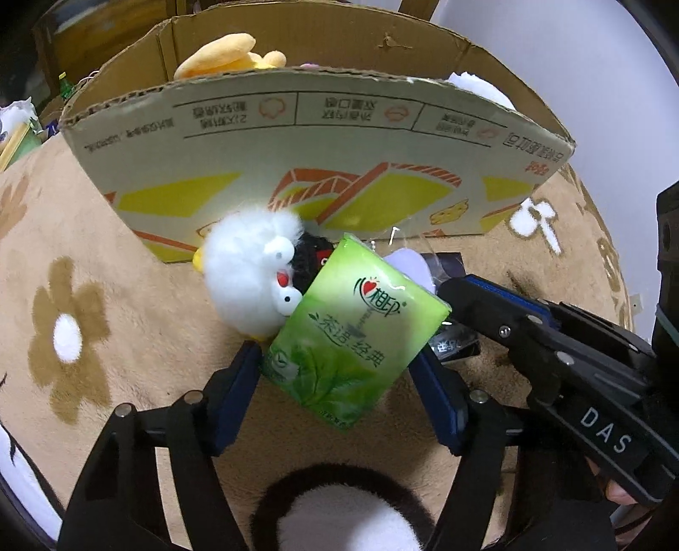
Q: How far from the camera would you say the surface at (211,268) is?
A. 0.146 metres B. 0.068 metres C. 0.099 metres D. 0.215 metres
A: C. 0.099 metres
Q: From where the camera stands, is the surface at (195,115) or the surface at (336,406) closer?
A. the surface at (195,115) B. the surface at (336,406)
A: A. the surface at (195,115)
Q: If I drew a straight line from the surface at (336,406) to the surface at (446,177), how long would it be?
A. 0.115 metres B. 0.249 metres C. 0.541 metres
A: A. 0.115 metres
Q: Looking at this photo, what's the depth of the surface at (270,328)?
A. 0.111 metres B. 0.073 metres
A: A. 0.111 metres
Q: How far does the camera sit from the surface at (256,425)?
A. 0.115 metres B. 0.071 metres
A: A. 0.115 metres
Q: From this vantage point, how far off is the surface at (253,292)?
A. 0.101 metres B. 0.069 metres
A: A. 0.101 metres
